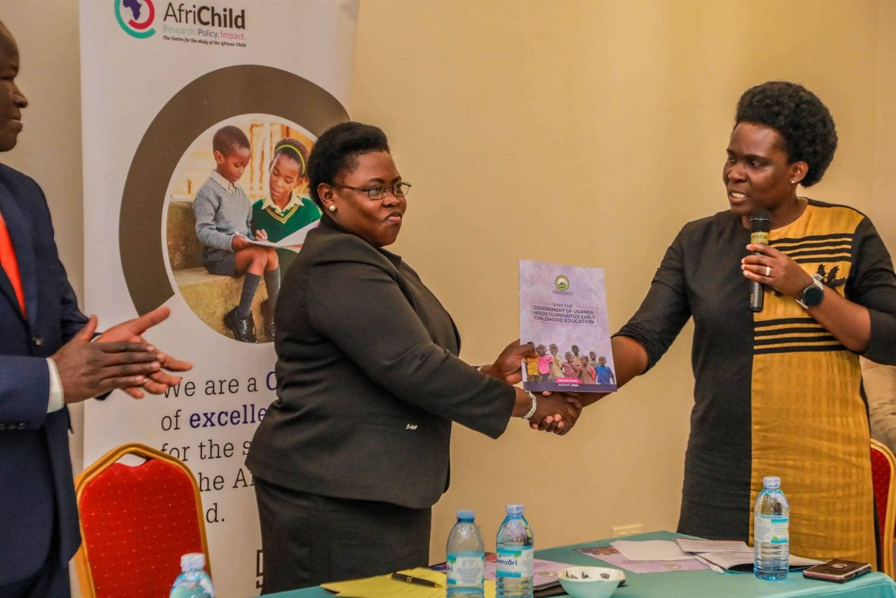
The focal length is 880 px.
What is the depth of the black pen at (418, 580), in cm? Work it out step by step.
Edges: (390, 574), (438, 586)
True size across the view ~ 11.0 cm
Apparent size = sqrt((438 - 390)**2 + (586 - 574)**2) = 49 px
Depth = focal length * true size / apparent size = 880 * 11.0 / 49 = 197.6 cm
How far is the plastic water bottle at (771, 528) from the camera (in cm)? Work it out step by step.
Edges: (771, 476), (771, 580)
True size across the view ~ 24.3 cm
Apparent size = 580 - 476 = 104 px
Depth = focal length * true size / apparent size = 880 * 24.3 / 104 = 205.6 cm
